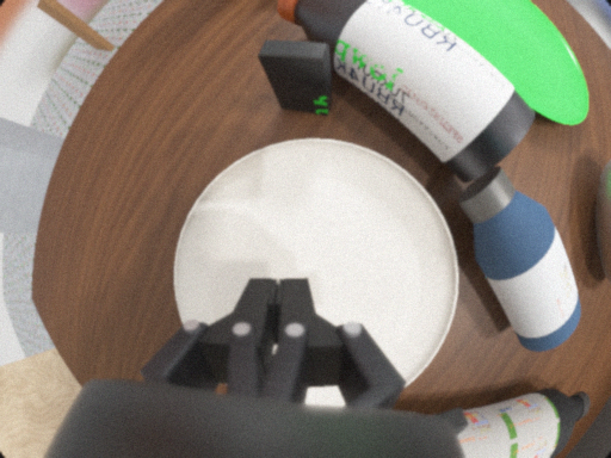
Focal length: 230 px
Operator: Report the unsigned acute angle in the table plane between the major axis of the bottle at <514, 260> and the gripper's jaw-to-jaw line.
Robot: 51 deg
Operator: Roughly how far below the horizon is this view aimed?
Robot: 83 deg
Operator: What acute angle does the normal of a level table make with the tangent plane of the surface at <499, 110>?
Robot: 70 deg
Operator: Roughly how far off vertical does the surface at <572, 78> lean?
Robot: 69 deg
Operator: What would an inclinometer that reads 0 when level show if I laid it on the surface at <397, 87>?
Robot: 69 deg
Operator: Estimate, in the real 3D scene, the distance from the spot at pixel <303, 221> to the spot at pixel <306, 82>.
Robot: 7 centimeters
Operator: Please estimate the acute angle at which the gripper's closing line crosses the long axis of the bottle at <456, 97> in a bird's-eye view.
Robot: 47 deg
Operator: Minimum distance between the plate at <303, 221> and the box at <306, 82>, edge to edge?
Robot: 2 centimeters
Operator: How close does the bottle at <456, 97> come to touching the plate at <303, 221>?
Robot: 2 centimeters
